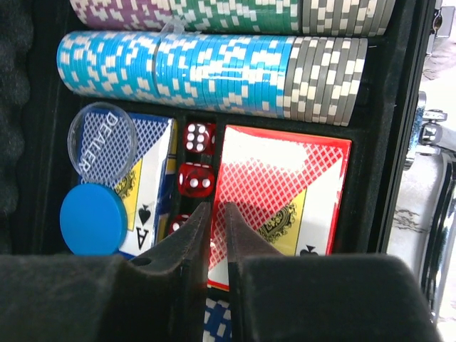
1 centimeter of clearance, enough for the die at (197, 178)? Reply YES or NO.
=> NO
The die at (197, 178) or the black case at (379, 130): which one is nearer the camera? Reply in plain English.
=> The black case, it seems.
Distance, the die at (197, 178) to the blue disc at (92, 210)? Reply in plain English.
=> Close to 7.3 centimeters.
